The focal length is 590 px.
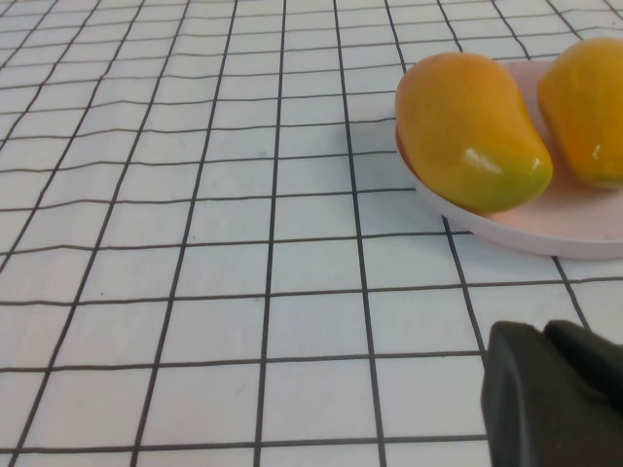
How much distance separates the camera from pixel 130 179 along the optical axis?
1.262 feet

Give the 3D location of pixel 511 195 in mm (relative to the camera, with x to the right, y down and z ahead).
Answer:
(99, -23, 289)

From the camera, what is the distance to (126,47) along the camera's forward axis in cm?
54.2

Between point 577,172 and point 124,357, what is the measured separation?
0.830 feet

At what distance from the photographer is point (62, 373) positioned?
0.897 ft

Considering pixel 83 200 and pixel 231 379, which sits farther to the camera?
pixel 83 200

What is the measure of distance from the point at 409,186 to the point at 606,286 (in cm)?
12.1

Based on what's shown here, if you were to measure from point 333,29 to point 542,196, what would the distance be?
28.2 cm

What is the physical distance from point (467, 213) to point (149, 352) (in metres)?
0.171

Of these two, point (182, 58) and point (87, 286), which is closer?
point (87, 286)

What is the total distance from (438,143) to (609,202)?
106mm

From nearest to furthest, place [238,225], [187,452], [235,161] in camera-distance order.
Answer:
[187,452]
[238,225]
[235,161]

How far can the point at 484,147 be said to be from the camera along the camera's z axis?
0.937ft

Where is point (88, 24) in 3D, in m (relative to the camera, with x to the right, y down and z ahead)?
(-0.219, -0.216, 0.591)

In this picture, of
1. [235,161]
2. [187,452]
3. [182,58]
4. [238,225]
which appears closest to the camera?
[187,452]

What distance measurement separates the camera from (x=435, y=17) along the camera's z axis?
0.533m

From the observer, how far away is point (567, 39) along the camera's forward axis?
0.481 metres

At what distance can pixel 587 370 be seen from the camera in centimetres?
9.0

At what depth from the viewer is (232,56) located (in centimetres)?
51.0

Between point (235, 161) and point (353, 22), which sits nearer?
point (235, 161)

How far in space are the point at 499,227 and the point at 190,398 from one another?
0.168 meters

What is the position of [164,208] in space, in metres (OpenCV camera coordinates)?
(-0.088, -0.020, 0.359)

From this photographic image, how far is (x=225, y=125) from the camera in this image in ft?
1.397
